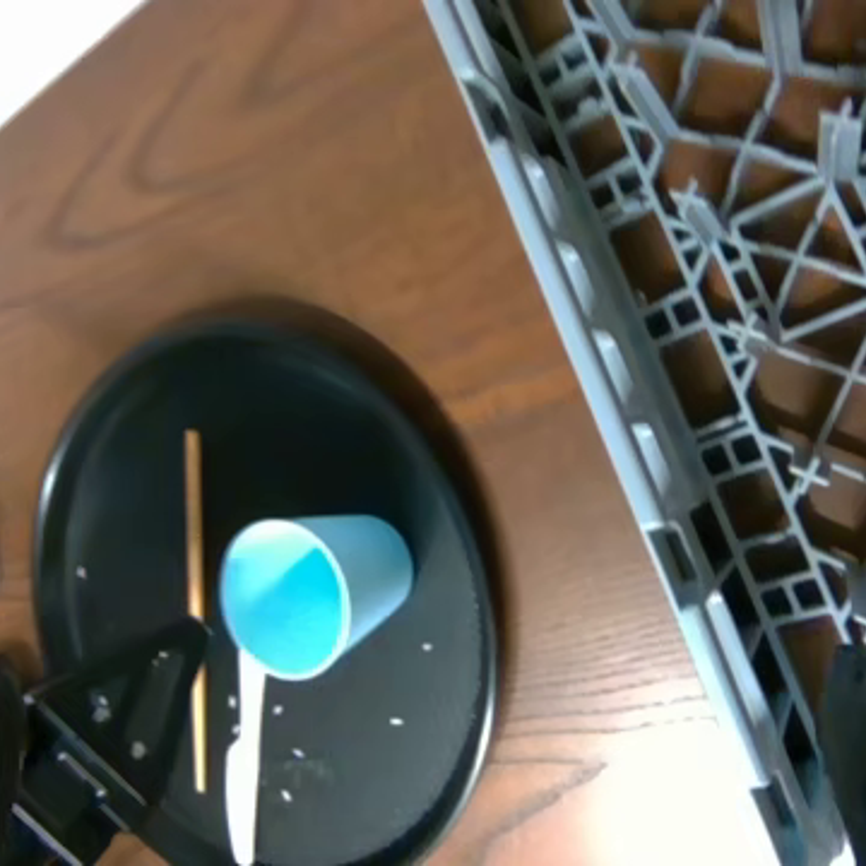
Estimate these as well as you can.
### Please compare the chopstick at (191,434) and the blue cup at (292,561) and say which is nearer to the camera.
The blue cup.

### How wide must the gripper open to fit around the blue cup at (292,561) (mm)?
About 95 millimetres.

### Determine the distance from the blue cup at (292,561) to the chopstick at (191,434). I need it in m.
About 0.149 metres.

